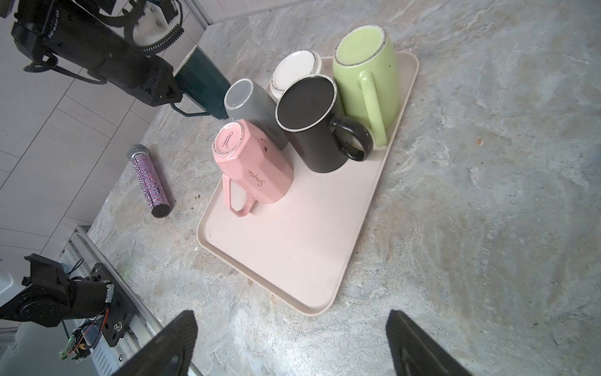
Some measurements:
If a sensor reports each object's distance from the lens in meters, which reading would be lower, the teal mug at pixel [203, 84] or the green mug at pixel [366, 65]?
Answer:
the green mug
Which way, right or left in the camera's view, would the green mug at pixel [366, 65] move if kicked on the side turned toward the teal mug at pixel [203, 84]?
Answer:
right
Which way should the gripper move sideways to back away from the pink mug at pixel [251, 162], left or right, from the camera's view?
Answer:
right
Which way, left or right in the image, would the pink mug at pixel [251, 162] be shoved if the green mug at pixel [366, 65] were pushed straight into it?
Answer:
left
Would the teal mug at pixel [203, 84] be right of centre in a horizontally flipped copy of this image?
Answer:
yes
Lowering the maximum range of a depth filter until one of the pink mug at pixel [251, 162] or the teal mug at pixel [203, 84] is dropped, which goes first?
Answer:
the teal mug
